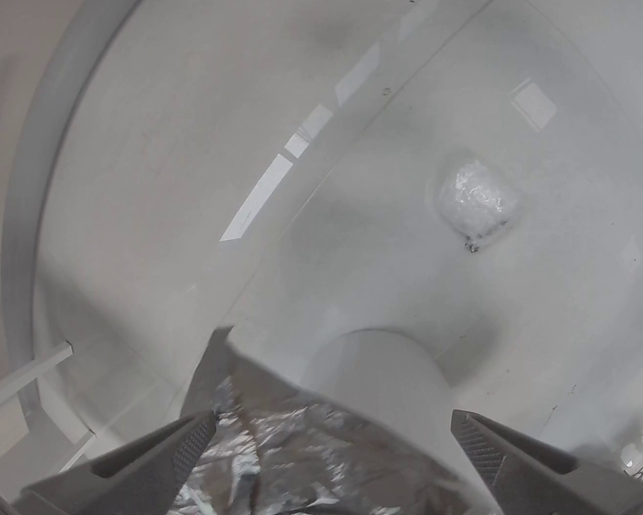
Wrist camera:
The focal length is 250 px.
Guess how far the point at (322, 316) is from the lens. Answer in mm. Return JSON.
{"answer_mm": 305}
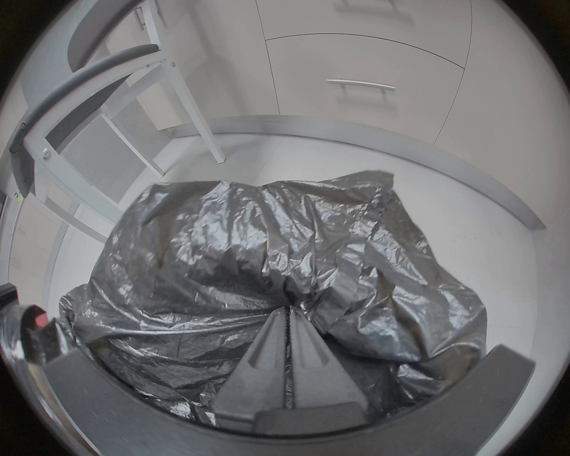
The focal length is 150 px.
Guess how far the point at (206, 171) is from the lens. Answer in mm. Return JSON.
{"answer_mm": 517}
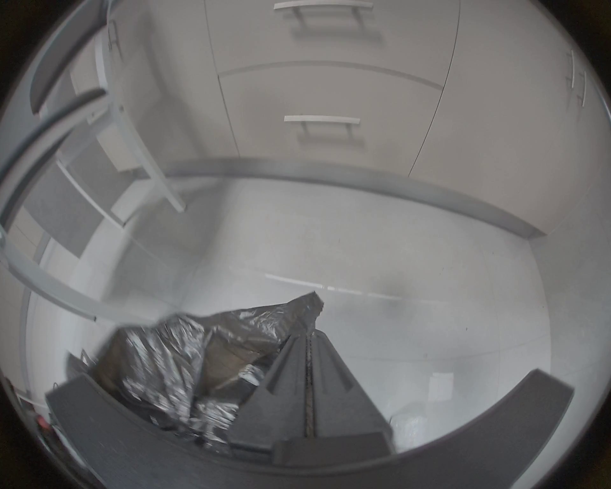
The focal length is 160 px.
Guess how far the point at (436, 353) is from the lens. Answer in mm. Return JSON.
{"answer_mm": 246}
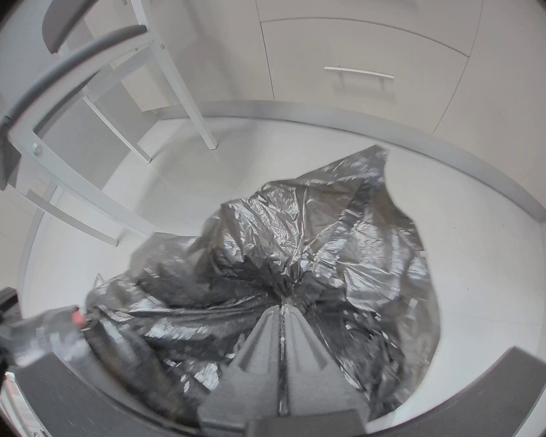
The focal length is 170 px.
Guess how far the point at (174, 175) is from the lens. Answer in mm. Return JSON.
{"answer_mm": 545}
